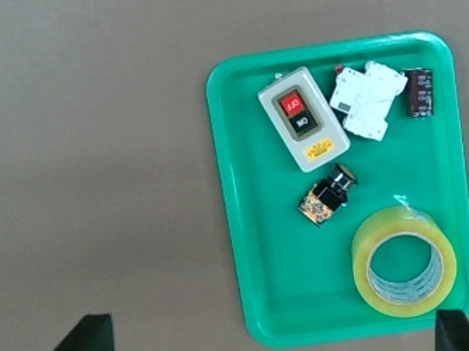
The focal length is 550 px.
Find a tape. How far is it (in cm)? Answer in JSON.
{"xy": [421, 294], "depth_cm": 59.8}
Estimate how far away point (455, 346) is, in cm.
12.8
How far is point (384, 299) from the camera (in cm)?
58.8
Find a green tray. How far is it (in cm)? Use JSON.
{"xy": [294, 264], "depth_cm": 63.2}
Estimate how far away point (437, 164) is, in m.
0.616
